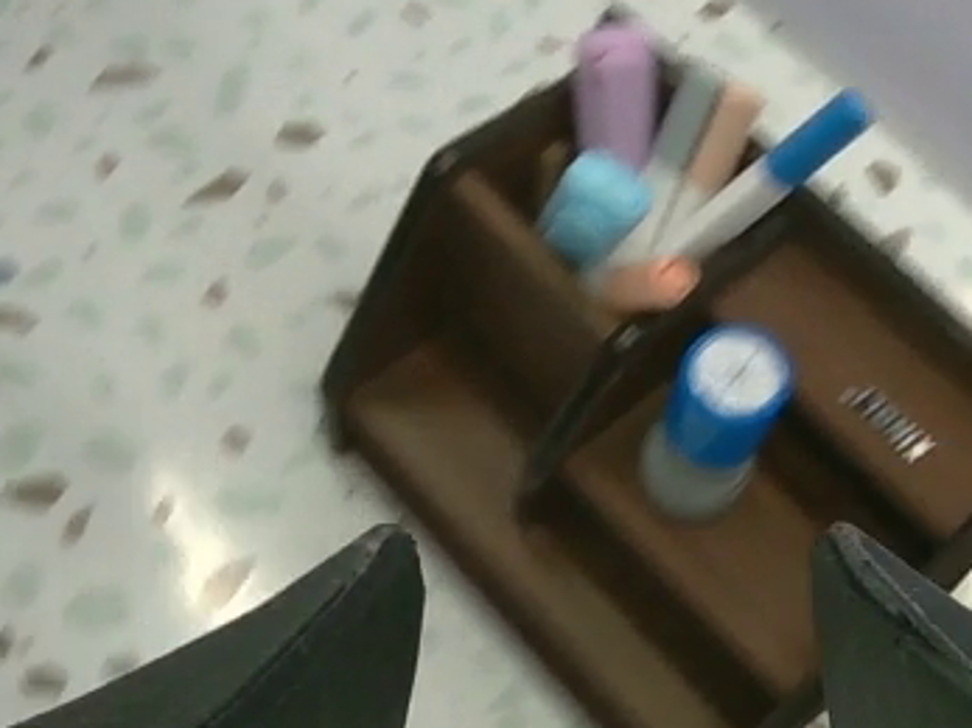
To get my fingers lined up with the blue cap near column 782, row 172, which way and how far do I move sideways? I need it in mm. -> Best guess: 45 mm right.
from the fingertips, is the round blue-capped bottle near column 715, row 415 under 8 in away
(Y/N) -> Y.
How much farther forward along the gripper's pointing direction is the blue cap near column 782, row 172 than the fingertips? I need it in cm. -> The blue cap near column 782, row 172 is 16.2 cm ahead.
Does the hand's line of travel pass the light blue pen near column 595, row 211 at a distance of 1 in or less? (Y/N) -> N.
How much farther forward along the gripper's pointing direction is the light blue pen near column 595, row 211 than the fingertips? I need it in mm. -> Estimated 143 mm.
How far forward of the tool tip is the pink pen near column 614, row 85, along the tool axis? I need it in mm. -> 196 mm along the approach axis.
